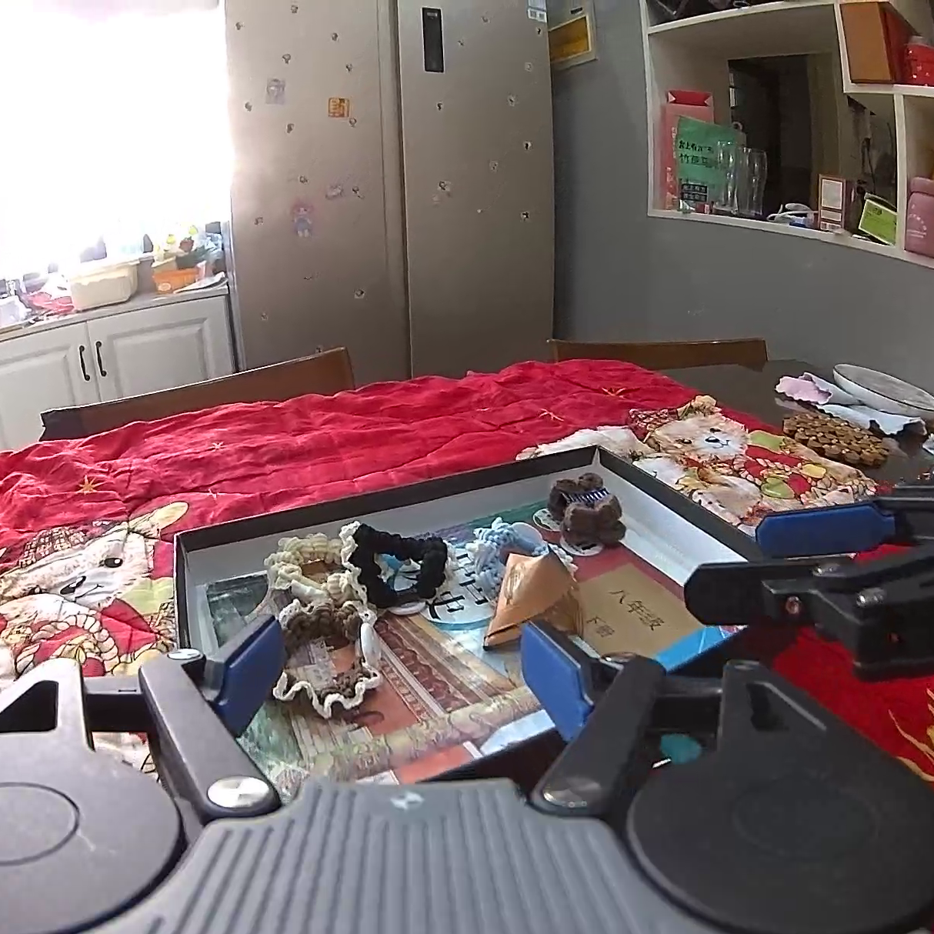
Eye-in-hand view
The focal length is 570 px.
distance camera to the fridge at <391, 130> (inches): 49.5
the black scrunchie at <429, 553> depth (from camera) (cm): 32.1
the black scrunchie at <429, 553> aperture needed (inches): 2.1
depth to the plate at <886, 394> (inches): 25.7
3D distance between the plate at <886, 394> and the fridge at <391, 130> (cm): 125.6
